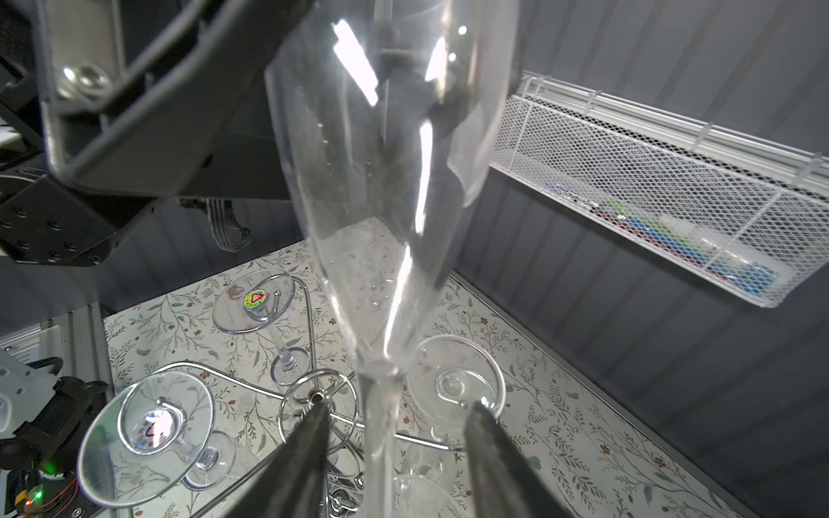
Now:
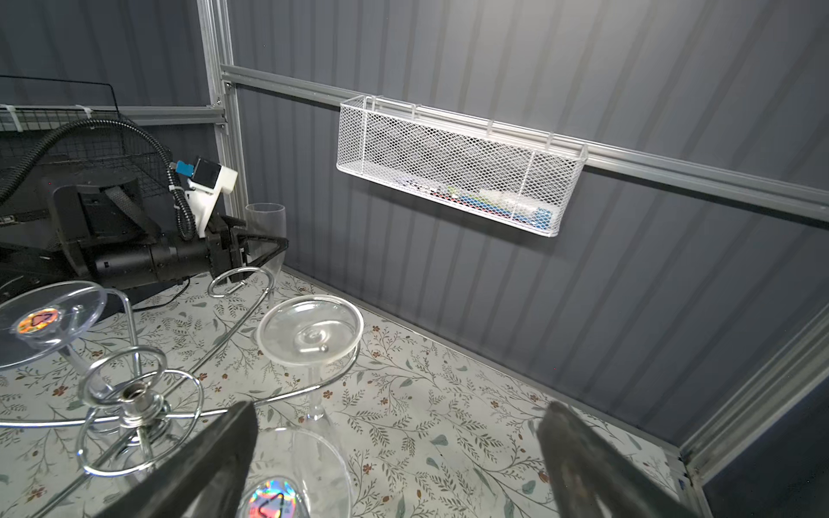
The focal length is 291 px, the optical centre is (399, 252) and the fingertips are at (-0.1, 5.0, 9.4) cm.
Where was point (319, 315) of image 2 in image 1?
[460, 360]
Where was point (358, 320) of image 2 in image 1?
[498, 382]
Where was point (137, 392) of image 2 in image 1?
[317, 396]
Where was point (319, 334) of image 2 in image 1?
[459, 385]
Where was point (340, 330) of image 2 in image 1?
[480, 387]
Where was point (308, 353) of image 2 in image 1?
[446, 403]
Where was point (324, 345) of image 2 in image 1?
[463, 401]
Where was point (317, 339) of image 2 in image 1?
[457, 391]
